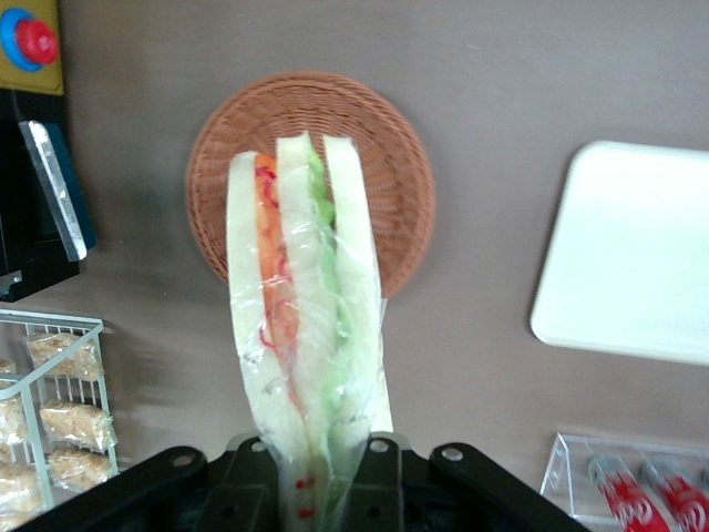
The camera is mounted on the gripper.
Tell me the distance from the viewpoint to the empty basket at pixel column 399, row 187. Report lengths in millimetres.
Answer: 521mm.
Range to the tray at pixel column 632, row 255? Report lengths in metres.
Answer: 0.540m.
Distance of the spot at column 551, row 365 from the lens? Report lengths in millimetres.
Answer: 604mm.
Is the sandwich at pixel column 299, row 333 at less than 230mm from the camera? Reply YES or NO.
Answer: YES.
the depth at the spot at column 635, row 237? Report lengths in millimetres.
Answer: 532mm.
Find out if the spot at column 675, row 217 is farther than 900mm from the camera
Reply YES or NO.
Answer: NO.
